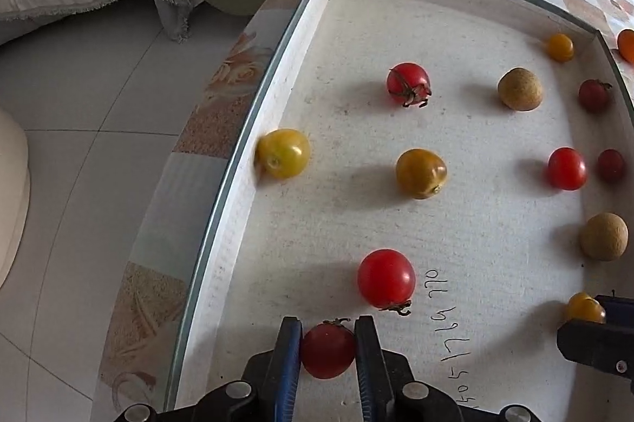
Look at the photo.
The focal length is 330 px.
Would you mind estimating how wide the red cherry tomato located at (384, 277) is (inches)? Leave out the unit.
0.8
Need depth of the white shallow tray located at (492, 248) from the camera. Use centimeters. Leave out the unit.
13.8
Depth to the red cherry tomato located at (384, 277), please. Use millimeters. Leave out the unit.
117
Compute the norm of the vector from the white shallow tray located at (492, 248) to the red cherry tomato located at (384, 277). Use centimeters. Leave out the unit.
5.9
